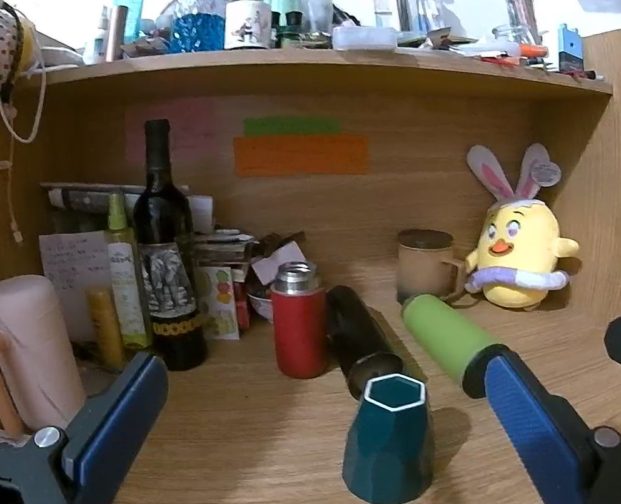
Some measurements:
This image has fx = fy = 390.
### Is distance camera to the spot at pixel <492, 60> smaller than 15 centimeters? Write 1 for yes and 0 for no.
0

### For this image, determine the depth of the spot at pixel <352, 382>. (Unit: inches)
14.5 inches

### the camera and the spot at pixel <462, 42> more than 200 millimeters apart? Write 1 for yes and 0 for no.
1

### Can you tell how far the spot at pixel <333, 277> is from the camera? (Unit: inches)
25.3 inches

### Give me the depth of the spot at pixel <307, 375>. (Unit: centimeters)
42.3 centimeters

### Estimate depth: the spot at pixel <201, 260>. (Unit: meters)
0.482 meters

